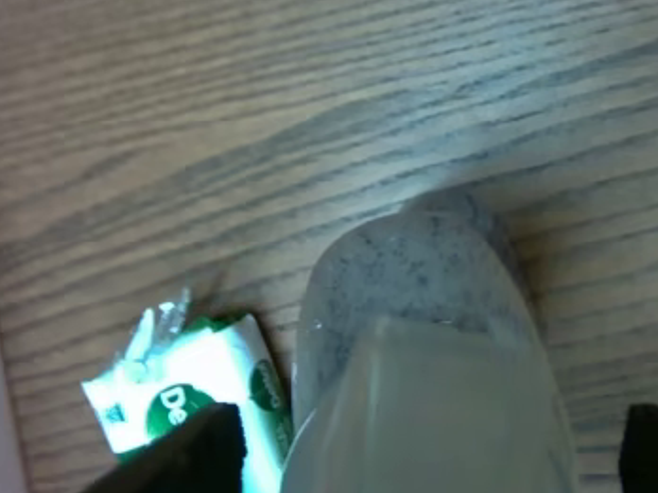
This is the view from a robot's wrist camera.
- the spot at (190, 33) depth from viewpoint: 8.4 in
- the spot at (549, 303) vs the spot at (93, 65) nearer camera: the spot at (549, 303)
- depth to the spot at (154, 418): 7.9 in
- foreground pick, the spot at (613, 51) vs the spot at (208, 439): the spot at (208, 439)
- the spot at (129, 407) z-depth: 8.0 in
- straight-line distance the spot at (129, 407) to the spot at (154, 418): 0.4 in
